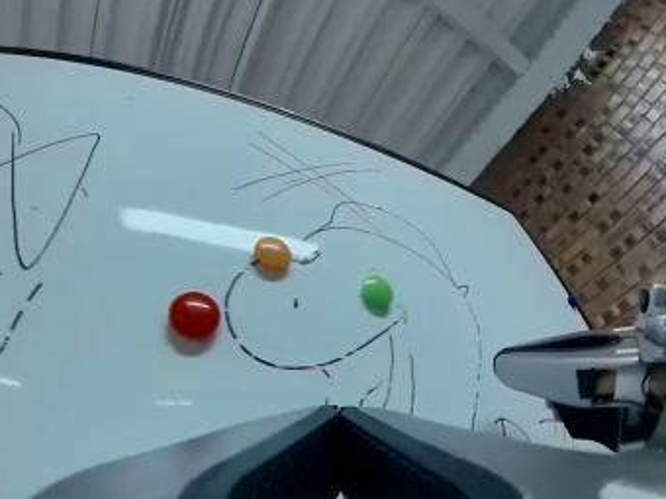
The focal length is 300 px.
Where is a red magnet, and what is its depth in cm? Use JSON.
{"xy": [192, 319], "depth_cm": 15.3}
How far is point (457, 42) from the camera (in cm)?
132.9
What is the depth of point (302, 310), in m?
0.205
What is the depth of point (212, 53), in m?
1.217
